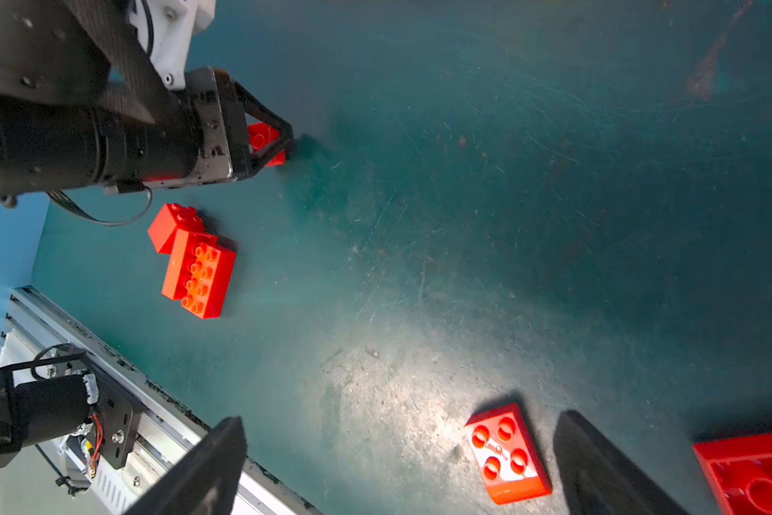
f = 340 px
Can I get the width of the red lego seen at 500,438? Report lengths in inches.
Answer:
1.3 in
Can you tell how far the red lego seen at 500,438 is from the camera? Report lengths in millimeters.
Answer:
189 mm
